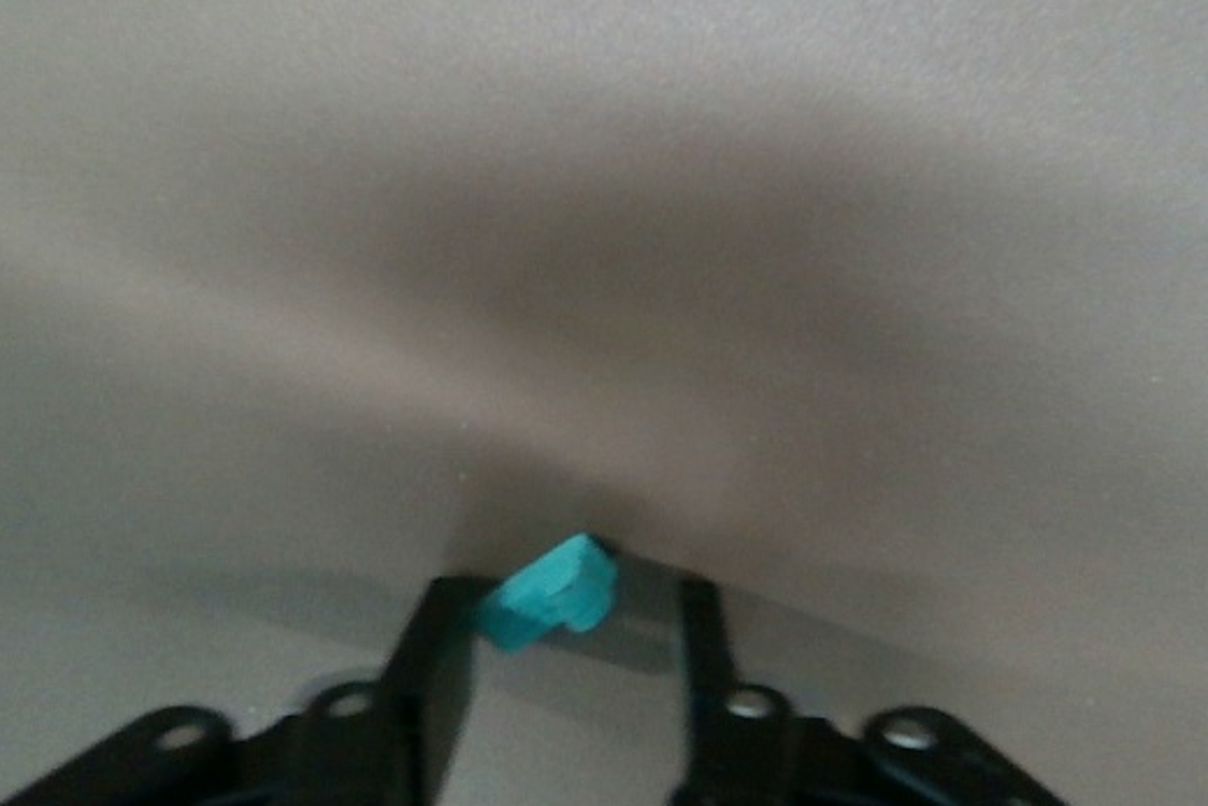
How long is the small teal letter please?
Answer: It's 2.5 centimetres long.
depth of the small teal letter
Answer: Roughly 14.3 centimetres from the viewpoint.
